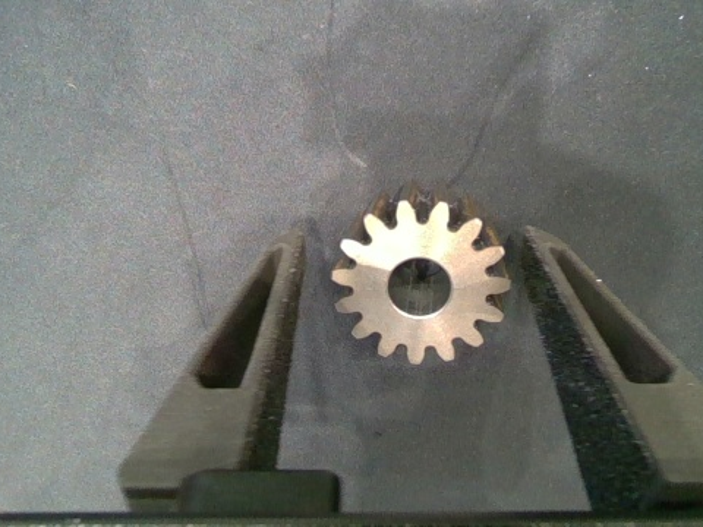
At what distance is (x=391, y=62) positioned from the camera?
0.117 m

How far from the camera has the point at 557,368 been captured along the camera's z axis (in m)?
0.096

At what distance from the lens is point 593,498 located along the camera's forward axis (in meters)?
0.080

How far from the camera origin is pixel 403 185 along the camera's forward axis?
0.417 ft

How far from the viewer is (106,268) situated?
6.00 inches

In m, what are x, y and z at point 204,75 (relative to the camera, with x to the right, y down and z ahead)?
(-0.039, -0.049, 0.126)

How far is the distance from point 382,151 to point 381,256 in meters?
0.032

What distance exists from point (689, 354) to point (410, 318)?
0.278 feet

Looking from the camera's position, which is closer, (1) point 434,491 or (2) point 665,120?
(2) point 665,120

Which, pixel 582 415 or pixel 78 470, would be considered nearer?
pixel 582 415

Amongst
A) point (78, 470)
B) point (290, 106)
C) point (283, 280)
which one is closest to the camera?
point (283, 280)

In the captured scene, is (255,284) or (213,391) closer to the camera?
(213,391)

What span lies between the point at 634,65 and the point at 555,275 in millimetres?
56

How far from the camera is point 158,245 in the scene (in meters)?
0.146

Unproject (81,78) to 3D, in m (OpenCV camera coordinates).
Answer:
(-0.074, -0.051, 0.131)

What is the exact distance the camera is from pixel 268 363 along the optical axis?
8.1 cm

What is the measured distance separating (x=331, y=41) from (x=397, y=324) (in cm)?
7.2

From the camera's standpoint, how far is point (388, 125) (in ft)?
0.402

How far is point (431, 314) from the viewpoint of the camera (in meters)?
0.114

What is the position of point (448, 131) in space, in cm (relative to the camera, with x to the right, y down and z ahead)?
(2.5, -3.4, 12.1)

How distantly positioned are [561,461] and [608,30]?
0.127 metres

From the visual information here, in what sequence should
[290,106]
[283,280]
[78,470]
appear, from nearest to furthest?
1. [283,280]
2. [290,106]
3. [78,470]
